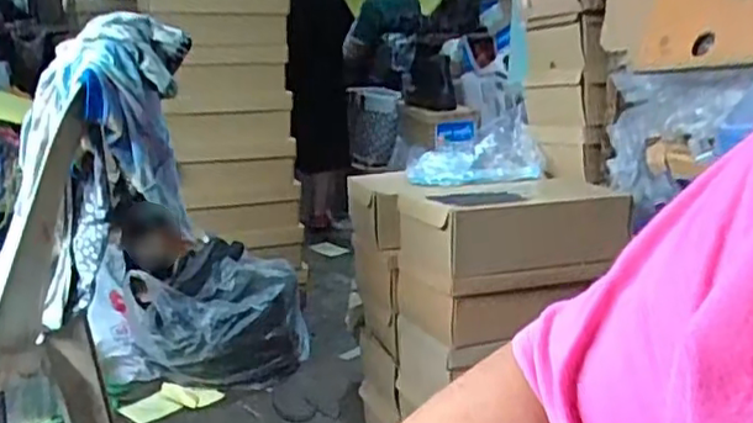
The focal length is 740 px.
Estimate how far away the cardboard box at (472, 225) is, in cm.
125.5
